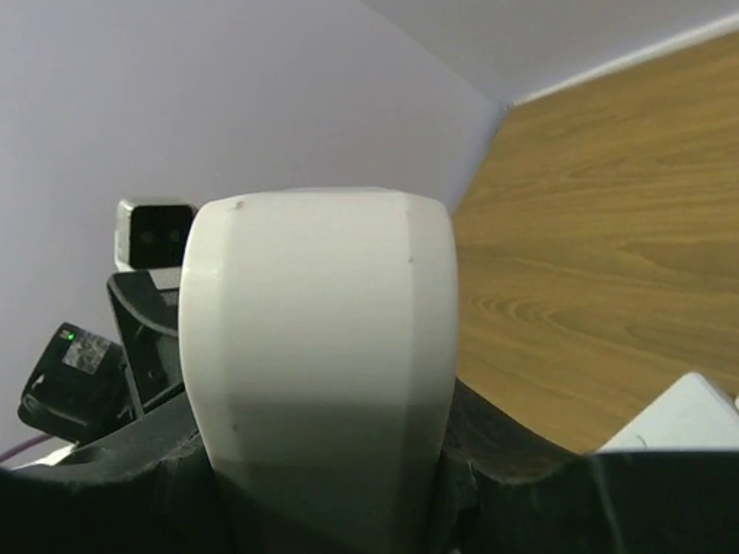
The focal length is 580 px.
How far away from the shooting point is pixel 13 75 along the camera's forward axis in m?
0.71

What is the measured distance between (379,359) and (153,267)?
12.55 inches

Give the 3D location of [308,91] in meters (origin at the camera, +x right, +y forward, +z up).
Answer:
(-0.090, 0.832, 0.270)

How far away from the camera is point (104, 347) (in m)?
0.37

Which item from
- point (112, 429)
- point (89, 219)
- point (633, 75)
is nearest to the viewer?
point (112, 429)

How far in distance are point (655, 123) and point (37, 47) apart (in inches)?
28.88

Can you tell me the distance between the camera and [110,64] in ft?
2.45

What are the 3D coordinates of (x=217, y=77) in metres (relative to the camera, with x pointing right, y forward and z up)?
(-0.211, 0.791, 0.277)

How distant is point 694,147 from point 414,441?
51.9cm

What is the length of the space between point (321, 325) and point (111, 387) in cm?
33.8

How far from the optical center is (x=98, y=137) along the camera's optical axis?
0.75 metres

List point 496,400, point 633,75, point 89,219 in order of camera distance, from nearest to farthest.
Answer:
point 496,400
point 633,75
point 89,219

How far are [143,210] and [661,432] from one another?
345mm

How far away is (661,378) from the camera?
1.353 feet

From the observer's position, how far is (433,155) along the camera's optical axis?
0.90m

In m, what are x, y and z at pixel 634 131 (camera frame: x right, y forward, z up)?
(0.266, 0.578, 0.146)

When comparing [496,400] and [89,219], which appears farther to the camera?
[89,219]

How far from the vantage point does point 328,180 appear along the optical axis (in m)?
0.85

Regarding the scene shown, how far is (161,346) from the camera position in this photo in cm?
29.7

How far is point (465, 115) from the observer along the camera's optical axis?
912 mm

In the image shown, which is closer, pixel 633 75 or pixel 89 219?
pixel 633 75

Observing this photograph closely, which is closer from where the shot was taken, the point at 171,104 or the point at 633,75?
the point at 633,75

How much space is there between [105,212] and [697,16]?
0.72m
